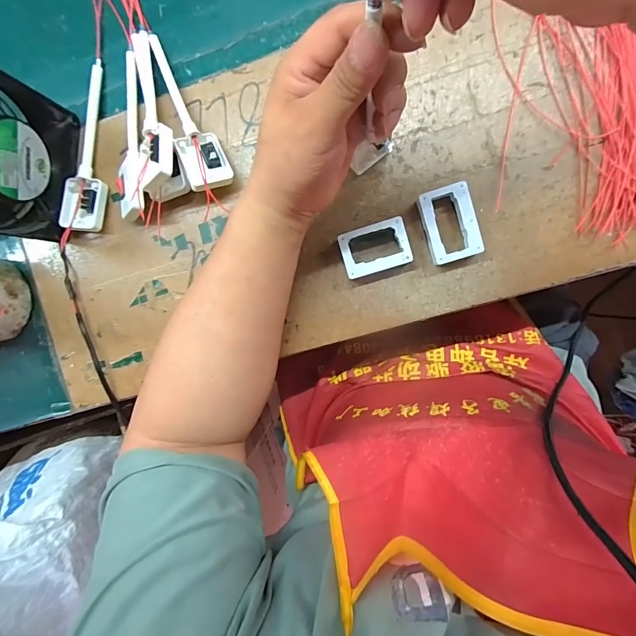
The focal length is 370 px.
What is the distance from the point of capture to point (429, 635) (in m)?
0.191

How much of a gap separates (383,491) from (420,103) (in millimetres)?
308

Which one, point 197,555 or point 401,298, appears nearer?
point 197,555

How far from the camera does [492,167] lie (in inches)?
12.20

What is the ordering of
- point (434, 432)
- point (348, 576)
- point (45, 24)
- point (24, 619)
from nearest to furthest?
point (348, 576)
point (434, 432)
point (24, 619)
point (45, 24)

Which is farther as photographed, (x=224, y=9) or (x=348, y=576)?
(x=224, y=9)

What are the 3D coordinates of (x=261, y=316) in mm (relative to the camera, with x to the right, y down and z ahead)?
(-44, -1, 283)

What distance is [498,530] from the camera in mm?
238

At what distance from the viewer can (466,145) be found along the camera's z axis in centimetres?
31.1

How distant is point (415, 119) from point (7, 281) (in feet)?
1.318

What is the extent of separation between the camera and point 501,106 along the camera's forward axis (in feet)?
1.000

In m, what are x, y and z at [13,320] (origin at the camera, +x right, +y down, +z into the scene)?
(-0.294, 0.002, 0.354)

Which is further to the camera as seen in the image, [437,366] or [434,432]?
[437,366]

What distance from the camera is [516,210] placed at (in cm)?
31.1

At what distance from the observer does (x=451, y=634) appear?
21.0 cm

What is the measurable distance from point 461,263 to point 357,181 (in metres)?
0.116

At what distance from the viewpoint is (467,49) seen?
0.997ft

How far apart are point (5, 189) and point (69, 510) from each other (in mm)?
289

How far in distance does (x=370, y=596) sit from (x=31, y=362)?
0.387m

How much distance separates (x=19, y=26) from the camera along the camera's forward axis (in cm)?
34.8

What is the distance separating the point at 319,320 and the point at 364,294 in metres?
0.047

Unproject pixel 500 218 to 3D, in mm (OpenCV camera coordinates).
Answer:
(155, -84, 312)

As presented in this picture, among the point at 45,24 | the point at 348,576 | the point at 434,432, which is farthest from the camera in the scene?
the point at 45,24
